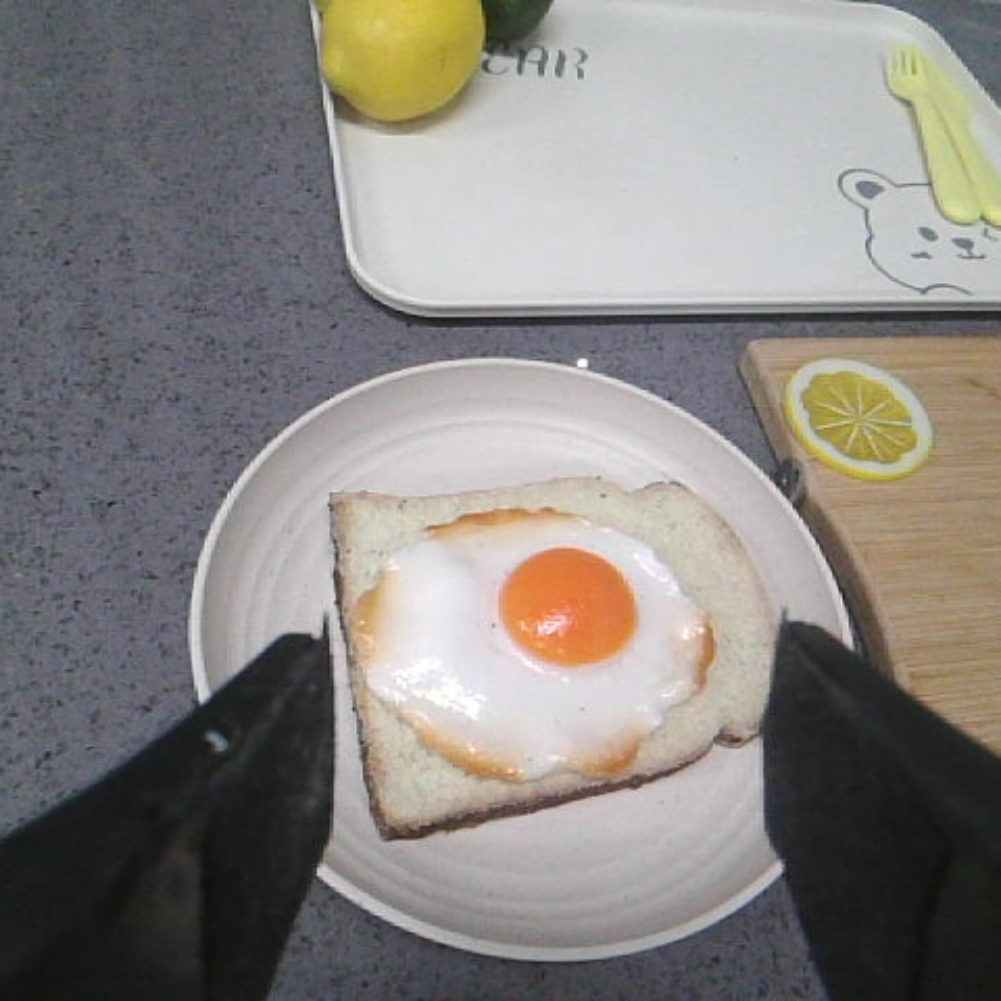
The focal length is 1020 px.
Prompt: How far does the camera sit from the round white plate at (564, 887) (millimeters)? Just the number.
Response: 277

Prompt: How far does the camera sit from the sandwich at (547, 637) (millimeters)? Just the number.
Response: 300

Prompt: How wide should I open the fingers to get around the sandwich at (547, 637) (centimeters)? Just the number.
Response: 13.5

